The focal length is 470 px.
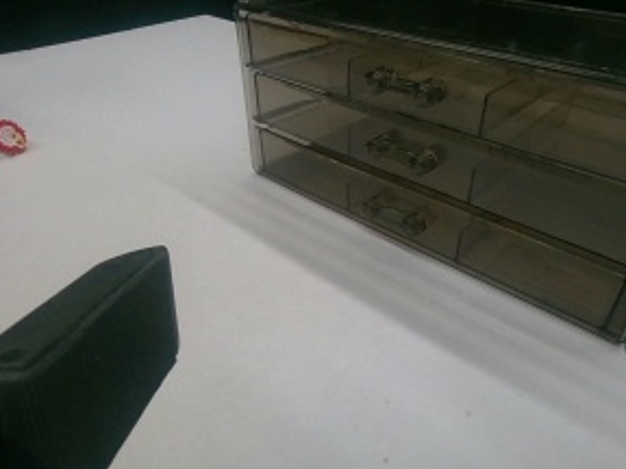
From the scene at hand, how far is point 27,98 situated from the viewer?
444mm

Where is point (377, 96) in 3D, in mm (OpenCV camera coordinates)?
(30, -64, 218)

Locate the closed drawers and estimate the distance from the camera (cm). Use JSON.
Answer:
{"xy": [451, 157], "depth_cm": 20.5}

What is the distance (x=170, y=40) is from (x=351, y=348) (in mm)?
538

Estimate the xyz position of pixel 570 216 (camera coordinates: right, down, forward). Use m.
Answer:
(0.102, -0.007, 0.180)

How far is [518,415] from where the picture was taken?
0.542 feet

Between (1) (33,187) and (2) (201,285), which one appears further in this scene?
(1) (33,187)

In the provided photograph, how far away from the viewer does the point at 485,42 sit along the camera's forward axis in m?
0.29

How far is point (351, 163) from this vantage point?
0.25 m

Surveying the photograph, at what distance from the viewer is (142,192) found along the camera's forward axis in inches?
11.90

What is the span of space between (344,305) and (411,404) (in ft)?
0.19

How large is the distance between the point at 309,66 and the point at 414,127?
6.8cm

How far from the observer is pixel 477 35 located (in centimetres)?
29.5

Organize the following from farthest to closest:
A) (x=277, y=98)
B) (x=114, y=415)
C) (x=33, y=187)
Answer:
(x=33, y=187) → (x=277, y=98) → (x=114, y=415)

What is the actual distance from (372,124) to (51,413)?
0.20 metres

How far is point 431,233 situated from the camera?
232 mm

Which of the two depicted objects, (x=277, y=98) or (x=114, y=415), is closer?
(x=114, y=415)

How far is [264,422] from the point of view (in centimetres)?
16.9
